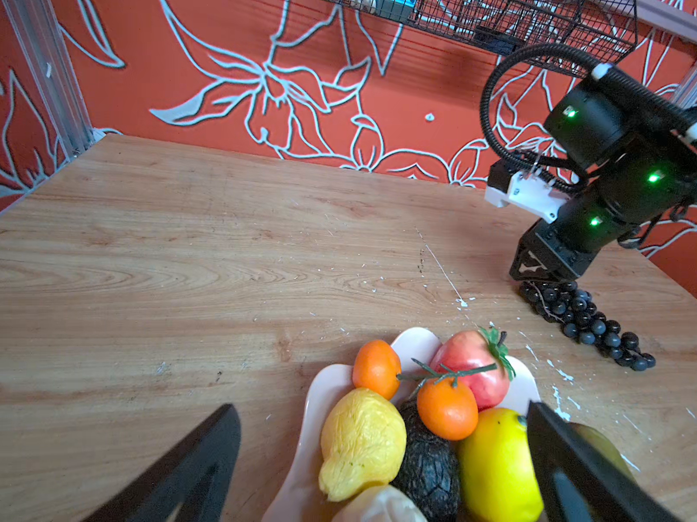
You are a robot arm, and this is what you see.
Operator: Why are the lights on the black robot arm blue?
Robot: They aren't blue; the lights on the arm are green.
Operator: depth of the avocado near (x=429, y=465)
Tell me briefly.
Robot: Roughly 19.7 cm.
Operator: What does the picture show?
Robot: A pale bowl of assorted fruit sits on a wooden table near a bunch of dark grapes and a black robot arm, with a red wall with white floral line designs behind.
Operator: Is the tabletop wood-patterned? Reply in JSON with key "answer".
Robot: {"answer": "yes"}
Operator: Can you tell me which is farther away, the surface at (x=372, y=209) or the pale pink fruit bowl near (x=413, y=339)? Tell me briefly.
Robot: The surface at (x=372, y=209) is deeper.
